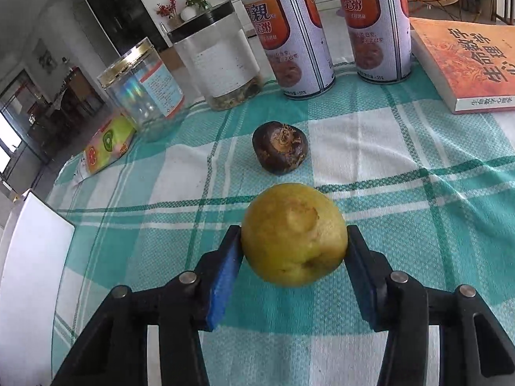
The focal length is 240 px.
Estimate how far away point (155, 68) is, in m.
0.251
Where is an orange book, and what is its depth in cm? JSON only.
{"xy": [480, 67], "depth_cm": 15.7}
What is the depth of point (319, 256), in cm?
9.5
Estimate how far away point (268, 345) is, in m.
0.110
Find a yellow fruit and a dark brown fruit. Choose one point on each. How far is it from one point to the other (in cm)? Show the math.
Yellow fruit: pixel (293, 231), depth ≈ 9.7 cm
Dark brown fruit: pixel (280, 146), depth ≈ 17.3 cm
Difference in the image plane ≈ 4.3 cm
Depth difference = 17.3 − 9.7 = 7.6 cm
Straight-line distance = √(difference in the image plane² + depth difference²) = √(4.3² + 7.6²) = 8.7 cm
